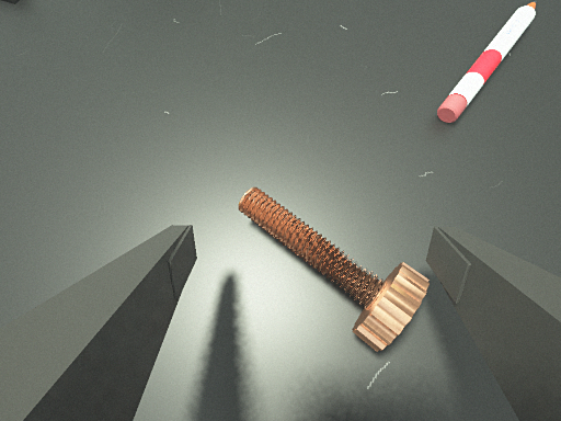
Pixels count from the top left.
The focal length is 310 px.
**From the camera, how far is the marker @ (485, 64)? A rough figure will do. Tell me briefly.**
It's roughly 19 centimetres from the lens.

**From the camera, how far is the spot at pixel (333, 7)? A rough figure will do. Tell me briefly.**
It's roughly 24 centimetres from the lens.

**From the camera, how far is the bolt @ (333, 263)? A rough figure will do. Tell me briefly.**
It's roughly 14 centimetres from the lens.

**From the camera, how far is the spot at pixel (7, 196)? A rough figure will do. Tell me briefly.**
It's roughly 19 centimetres from the lens.

